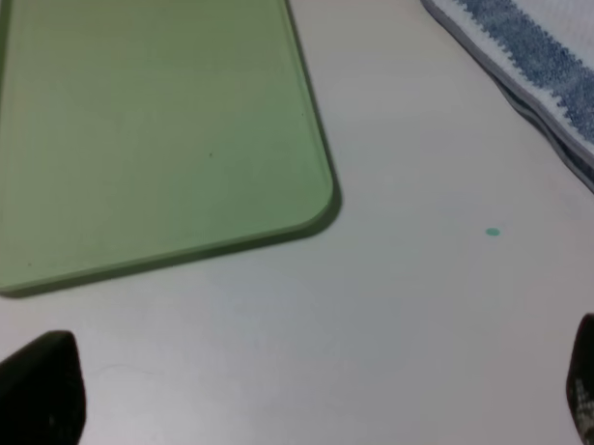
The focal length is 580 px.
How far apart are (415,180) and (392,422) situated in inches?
6.67

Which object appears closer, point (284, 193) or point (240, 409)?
point (240, 409)

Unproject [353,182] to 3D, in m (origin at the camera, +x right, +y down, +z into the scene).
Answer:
(0.041, -0.029, 0.423)

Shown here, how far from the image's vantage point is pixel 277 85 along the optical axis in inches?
18.49

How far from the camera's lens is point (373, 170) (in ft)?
1.402

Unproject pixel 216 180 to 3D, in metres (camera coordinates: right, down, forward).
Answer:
(-0.058, -0.031, 0.426)

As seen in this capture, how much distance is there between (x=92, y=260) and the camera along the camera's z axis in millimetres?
404

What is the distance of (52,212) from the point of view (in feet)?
1.406

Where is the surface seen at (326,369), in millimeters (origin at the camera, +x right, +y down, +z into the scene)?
(18, 89, 356)

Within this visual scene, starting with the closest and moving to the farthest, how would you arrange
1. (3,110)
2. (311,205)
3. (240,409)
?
(240,409), (311,205), (3,110)

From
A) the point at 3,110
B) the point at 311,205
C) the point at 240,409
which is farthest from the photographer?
the point at 3,110

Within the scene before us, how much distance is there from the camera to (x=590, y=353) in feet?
0.322

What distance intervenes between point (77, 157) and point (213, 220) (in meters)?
0.124

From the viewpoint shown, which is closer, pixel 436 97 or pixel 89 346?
pixel 89 346

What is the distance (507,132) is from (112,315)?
1.010ft

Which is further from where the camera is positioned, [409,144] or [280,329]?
[409,144]

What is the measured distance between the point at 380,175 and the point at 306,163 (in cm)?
5.4

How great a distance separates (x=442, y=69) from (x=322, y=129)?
113 mm

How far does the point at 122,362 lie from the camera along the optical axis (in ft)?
0.365

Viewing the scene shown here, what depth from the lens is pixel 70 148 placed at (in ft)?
1.490

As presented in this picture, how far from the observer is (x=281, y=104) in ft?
1.505

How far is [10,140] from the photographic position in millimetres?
468

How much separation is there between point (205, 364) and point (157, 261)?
3.16 inches
